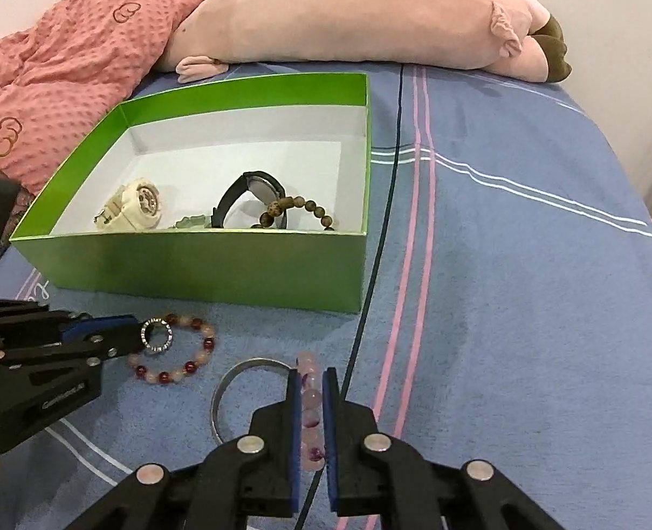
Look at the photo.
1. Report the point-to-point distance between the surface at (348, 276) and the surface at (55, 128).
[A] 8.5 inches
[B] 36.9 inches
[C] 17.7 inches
C
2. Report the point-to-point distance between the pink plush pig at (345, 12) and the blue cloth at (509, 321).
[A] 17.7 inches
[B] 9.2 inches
A
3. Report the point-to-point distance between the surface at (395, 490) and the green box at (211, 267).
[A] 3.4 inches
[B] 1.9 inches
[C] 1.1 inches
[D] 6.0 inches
D
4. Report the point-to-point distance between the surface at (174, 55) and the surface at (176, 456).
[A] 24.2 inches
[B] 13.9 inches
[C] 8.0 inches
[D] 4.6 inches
A
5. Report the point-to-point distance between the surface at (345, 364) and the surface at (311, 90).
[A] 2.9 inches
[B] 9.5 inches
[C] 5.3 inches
B
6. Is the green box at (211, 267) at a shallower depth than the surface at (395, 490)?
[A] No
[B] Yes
A
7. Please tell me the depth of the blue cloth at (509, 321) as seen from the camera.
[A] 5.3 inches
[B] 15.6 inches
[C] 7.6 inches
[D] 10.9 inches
C
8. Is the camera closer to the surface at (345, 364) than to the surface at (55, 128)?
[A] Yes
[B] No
A
